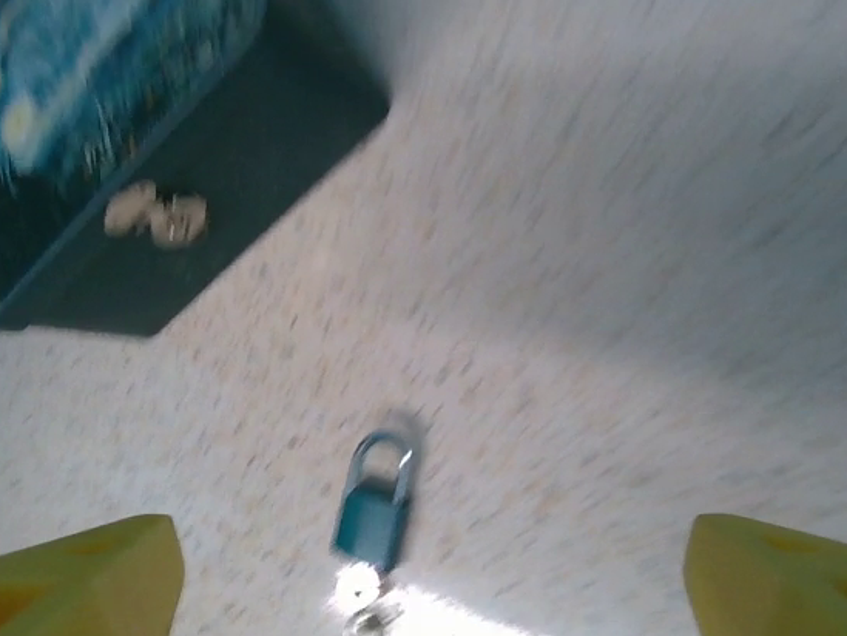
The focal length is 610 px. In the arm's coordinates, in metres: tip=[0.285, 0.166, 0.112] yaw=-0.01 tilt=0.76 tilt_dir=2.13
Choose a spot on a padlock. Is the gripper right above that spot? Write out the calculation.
Padlock: at (372, 504)
Spot straight below the gripper: (591, 479)
Error right in the picture: about -0.074 m
Error up in the picture: about -0.010 m
Picture right, in the arm's axes = (cos(yaw), sin(yaw)) = (cos(-0.01), sin(-0.01)) = (1.000, -0.010)
Picture up, in the arm's axes = (-sin(yaw), cos(yaw)) = (0.010, 1.000)
Move = error right * picture right + error up * picture up = -0.074 * (1.000, -0.010) + (-0.010) * (0.010, 1.000) = (-0.074, -0.009) m
New position = tip + move = (0.285, 0.166) + (-0.074, -0.009) = (0.211, 0.157) m
Length of the move = sqrt((-0.074)^2 + (-0.009)^2) = 0.075 m
Lined up (within 0.02 m)? 0.075 >= 0.02, so no
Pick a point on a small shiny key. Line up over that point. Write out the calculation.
Small shiny key: at (361, 605)
Spot straight below the gripper: (591, 479)
Error right in the picture: about -0.085 m
Error up in the picture: about -0.048 m
Picture right, in the arm's axes = (cos(yaw), sin(yaw)) = (cos(-0.01), sin(-0.01)) = (1.000, -0.010)
Picture up, in the arm's axes = (-sin(yaw), cos(yaw)) = (0.010, 1.000)
Move = error right * picture right + error up * picture up = -0.085 * (1.000, -0.010) + (-0.048) * (0.010, 1.000) = (-0.085, -0.047) m
New position = tip + move = (0.285, 0.166) + (-0.085, -0.047) = (0.200, 0.119) m
Length of the move = sqrt((-0.085)^2 + (-0.047)^2) = 0.097 m
Already lined up (within 0.02 m)? 0.097 >= 0.02, so no
